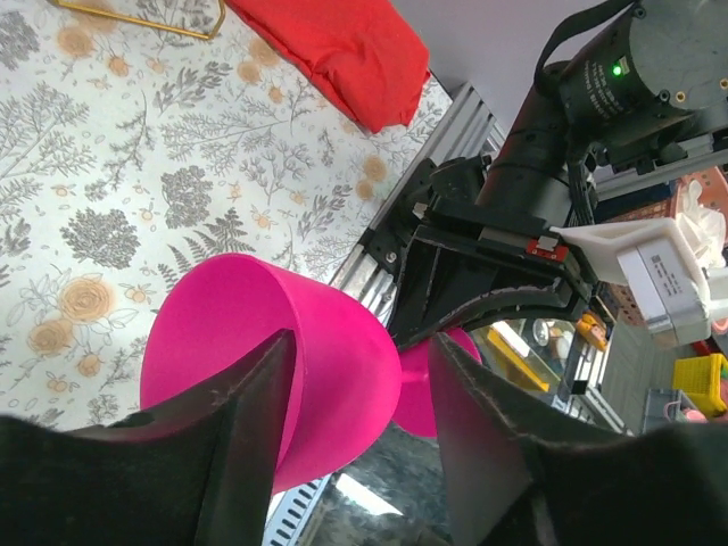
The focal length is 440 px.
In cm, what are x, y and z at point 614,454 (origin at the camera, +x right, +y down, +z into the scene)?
(2.3, 1.6, 4.1)

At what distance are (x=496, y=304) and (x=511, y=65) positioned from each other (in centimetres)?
63.7

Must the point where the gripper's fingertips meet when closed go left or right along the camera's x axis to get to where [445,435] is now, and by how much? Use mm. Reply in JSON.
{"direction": "right", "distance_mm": 23}

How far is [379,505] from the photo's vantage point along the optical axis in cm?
52.9

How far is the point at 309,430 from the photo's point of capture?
144mm

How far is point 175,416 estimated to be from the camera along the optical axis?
0.073 metres

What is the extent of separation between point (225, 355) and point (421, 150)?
56.3 cm

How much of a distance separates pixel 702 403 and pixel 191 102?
3.459m

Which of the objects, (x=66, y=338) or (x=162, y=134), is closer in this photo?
(x=66, y=338)

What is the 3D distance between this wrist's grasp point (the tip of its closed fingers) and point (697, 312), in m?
0.146

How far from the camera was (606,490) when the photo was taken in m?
0.042

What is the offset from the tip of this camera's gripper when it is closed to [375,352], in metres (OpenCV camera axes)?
(0.008, 0.011, 0.031)

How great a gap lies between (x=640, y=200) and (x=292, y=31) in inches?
26.56

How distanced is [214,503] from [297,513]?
459 mm

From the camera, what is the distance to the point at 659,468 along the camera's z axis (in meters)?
0.035

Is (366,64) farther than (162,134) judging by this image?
Yes

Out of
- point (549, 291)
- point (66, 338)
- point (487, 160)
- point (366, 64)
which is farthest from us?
point (366, 64)

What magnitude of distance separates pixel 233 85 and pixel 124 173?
0.560 feet

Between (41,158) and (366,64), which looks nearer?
(41,158)

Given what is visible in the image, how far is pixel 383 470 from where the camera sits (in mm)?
543

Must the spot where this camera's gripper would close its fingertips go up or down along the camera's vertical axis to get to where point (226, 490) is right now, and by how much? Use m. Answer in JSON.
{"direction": "down", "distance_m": 0.017}

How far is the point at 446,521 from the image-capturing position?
0.104m

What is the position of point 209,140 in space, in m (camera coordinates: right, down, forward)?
(-0.173, -0.153, 0.486)

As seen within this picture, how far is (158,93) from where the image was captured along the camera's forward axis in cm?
46.2

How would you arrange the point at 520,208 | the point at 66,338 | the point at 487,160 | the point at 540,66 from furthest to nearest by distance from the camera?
the point at 487,160 → the point at 66,338 → the point at 540,66 → the point at 520,208

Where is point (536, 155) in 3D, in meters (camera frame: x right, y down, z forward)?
(0.098, -0.072, 0.255)

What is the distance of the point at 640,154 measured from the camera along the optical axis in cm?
27.2
